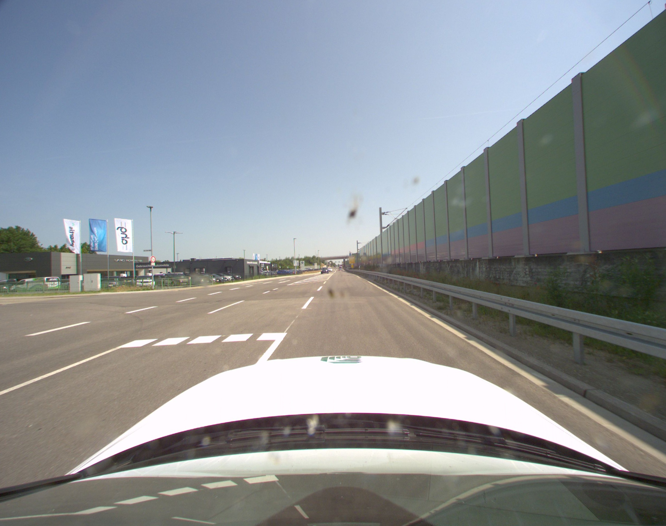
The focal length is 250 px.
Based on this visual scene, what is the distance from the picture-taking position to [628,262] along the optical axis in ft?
17.3

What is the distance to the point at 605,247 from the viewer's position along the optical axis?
6020mm

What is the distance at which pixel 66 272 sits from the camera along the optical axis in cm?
4703

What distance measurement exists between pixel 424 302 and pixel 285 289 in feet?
34.1

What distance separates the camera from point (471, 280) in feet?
30.7

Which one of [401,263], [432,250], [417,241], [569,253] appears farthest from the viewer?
[401,263]

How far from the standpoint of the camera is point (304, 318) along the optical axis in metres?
6.89

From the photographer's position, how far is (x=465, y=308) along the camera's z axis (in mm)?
7391

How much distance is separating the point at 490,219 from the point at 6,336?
16.4 meters

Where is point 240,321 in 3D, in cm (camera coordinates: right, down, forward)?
(-272, 166, 701)

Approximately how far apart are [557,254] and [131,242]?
119 ft

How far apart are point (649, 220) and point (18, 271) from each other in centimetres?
7390

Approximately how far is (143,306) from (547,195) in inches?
655

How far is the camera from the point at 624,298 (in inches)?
195

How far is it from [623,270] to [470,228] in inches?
293

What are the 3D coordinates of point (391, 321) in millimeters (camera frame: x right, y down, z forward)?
(1398, 1527, 6471)

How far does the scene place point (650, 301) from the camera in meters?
5.02

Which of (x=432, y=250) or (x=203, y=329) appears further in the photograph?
(x=432, y=250)

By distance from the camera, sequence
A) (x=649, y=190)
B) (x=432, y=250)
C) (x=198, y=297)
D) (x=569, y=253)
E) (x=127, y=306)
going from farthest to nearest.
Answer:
(x=432, y=250) → (x=198, y=297) → (x=127, y=306) → (x=569, y=253) → (x=649, y=190)

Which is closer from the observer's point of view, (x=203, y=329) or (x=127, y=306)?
(x=203, y=329)

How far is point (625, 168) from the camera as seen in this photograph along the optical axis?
18.2ft

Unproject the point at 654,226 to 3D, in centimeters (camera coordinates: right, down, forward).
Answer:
(646, -70, 508)
